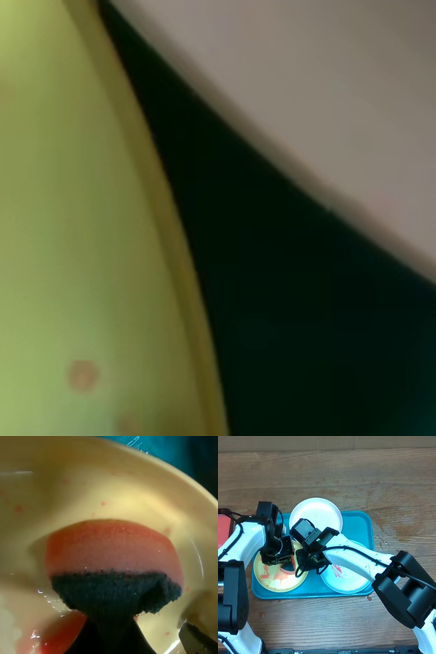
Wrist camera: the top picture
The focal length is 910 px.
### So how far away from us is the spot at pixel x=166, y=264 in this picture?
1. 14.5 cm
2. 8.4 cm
2

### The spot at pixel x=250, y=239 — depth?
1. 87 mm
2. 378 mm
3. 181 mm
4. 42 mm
1

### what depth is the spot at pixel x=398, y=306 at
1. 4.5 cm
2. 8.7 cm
2

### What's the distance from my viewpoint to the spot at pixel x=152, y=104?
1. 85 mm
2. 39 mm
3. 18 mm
1

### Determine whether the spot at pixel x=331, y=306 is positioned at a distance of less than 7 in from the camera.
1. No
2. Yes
2

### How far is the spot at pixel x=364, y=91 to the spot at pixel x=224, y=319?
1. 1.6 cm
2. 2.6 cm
2

